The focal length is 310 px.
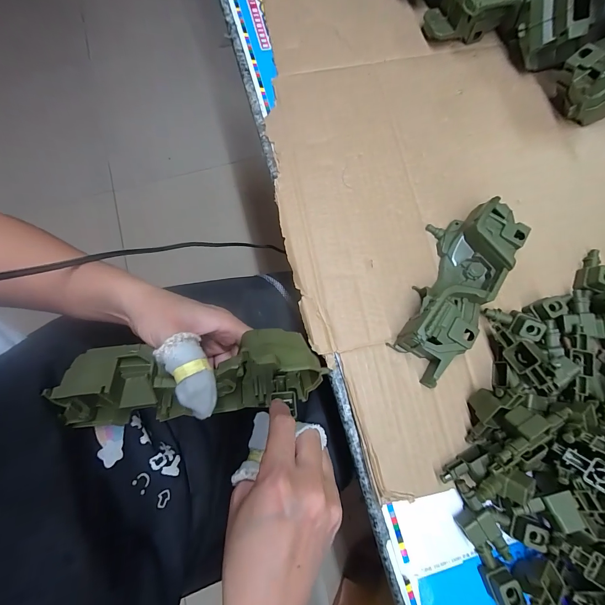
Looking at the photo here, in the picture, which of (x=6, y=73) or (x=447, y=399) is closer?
(x=447, y=399)

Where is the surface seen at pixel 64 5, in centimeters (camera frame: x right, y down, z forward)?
(-110.6, -138.1, 145.4)

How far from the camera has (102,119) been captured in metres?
1.57

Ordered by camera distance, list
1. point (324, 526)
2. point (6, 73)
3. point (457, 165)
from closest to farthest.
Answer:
point (324, 526) → point (457, 165) → point (6, 73)

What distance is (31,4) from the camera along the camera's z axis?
4.636 feet

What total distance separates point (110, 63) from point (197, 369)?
1956mm

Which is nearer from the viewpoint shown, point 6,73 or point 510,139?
point 510,139

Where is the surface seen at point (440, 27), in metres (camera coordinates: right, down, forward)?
(0.156, -0.312, 0.354)

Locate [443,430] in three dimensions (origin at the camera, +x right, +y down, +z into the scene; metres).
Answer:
(0.125, 0.114, 0.276)

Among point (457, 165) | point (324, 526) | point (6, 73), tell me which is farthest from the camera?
point (6, 73)

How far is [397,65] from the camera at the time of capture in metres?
0.37

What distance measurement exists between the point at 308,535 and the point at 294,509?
0.063ft

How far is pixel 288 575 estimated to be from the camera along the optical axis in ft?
0.55

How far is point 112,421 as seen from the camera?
0.780 ft

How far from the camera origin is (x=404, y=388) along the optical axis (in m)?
0.28

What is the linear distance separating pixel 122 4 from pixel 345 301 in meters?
2.09

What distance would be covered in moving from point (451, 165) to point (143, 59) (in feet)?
5.97

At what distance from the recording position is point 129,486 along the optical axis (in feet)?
0.87

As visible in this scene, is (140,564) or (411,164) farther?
(411,164)

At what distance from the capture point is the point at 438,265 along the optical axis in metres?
0.31

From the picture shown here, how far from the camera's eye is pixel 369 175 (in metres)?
0.33

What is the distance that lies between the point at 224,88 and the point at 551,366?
5.608ft

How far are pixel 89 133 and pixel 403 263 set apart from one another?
190.9 cm
